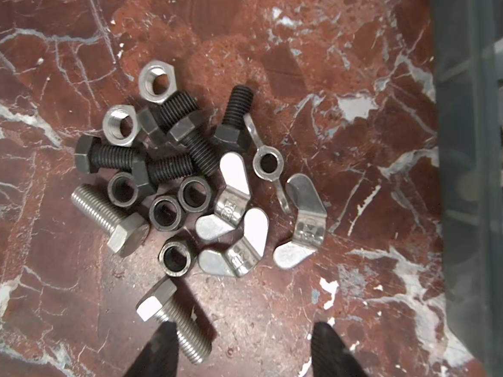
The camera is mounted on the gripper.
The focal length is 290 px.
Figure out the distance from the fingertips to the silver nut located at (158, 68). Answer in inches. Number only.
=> 5.6
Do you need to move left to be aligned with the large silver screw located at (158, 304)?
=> yes
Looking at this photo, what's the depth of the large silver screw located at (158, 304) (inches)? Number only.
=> 6.5
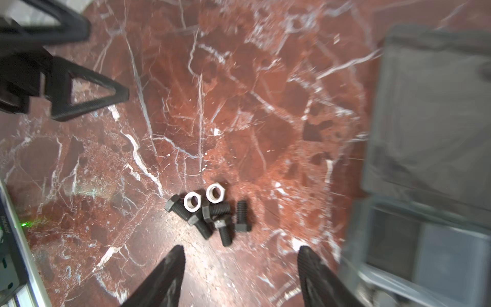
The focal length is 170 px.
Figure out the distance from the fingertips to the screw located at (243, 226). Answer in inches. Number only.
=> 4.4
